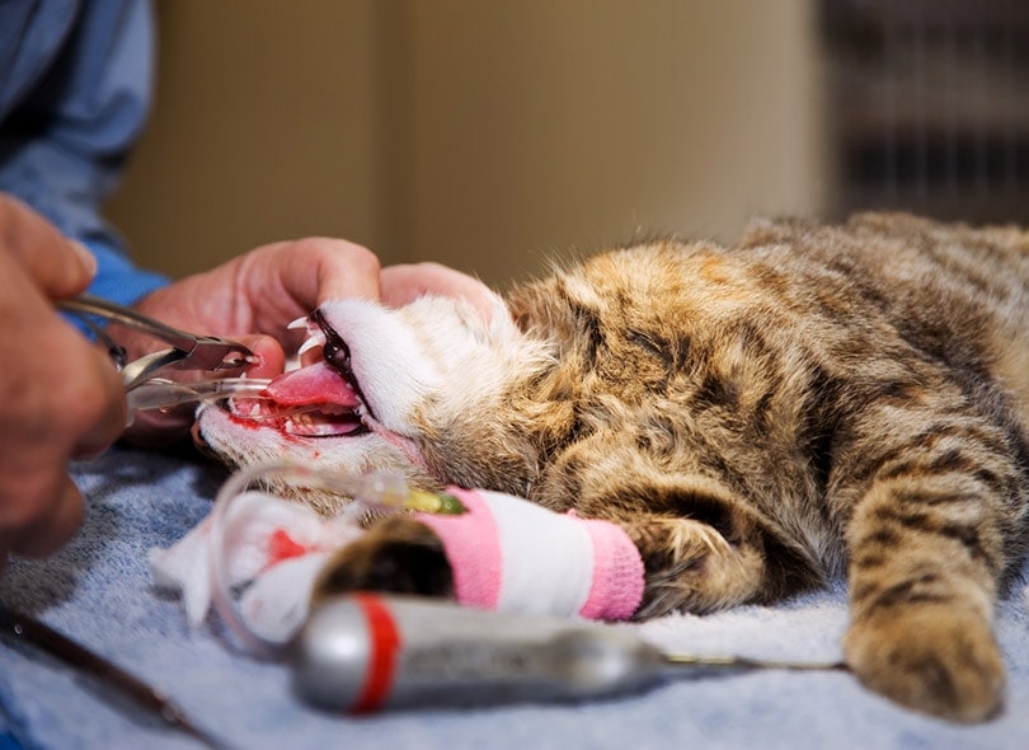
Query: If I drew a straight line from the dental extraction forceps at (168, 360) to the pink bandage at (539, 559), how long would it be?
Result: Approximately 13.0 cm.
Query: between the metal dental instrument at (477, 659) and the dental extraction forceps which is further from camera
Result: The dental extraction forceps.
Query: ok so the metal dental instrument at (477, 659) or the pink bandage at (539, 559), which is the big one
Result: The metal dental instrument.
